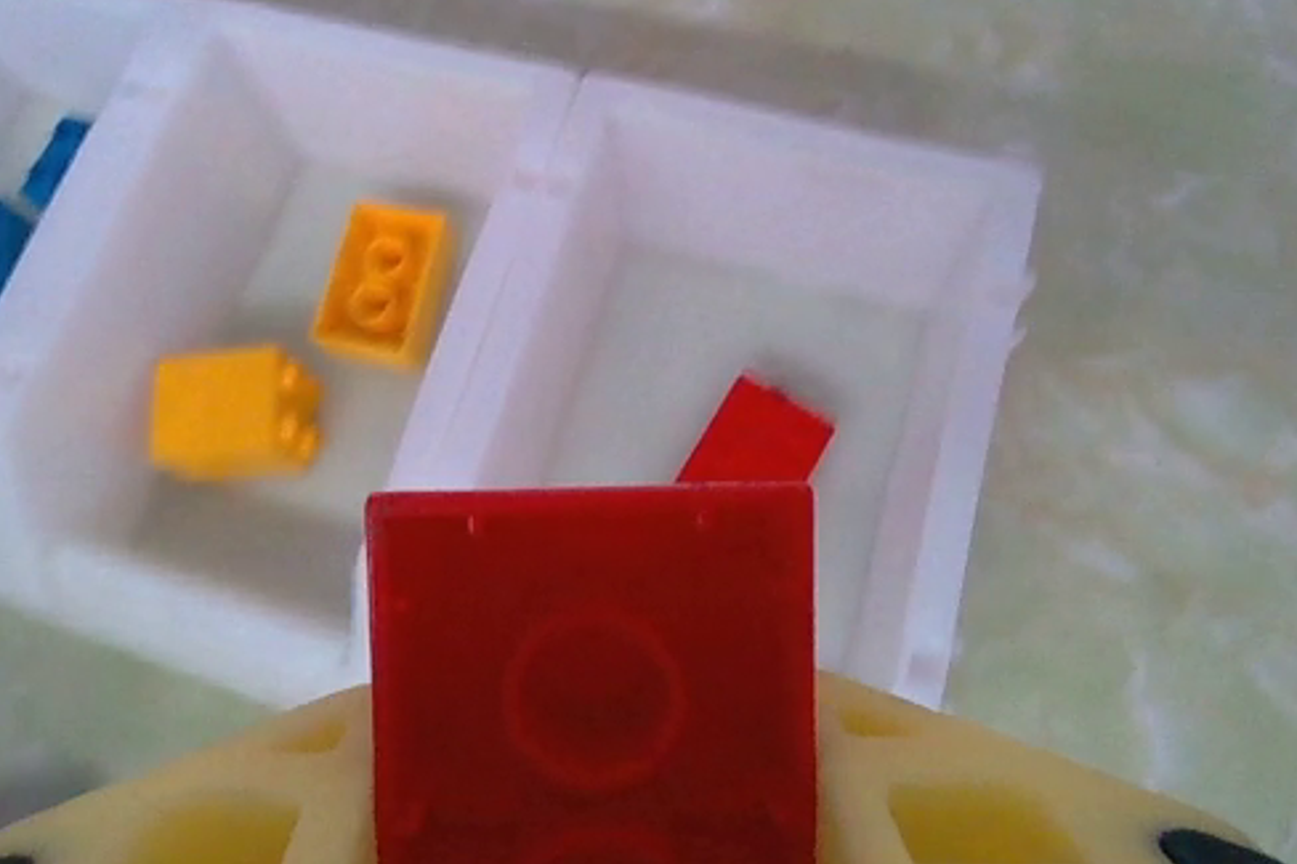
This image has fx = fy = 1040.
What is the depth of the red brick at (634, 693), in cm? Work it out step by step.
True span ≈ 2.9 cm
Endpoints: (373, 693), (814, 693)
Apparent span = 814 - 373 = 441 px
Distance from the camera = focal length · true span / apparent span = 1040 · 2.9 / 441 = 6.8 cm
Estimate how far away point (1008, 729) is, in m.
0.282
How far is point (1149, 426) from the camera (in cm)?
30.7
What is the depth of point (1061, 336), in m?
0.319
